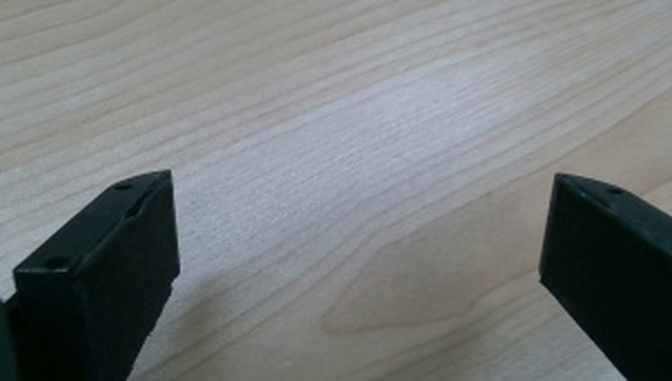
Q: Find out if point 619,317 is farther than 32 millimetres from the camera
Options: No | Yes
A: Yes
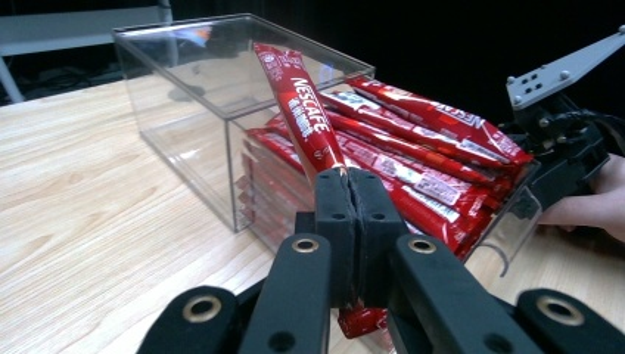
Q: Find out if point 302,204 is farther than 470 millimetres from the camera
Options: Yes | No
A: No
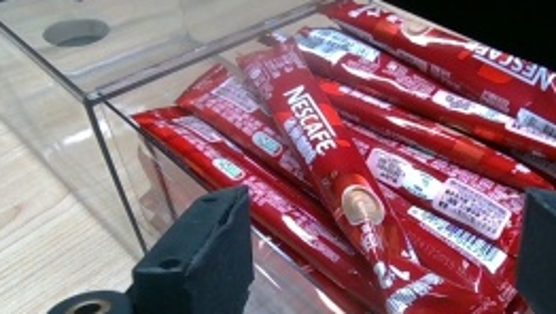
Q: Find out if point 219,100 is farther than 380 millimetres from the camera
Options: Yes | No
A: No
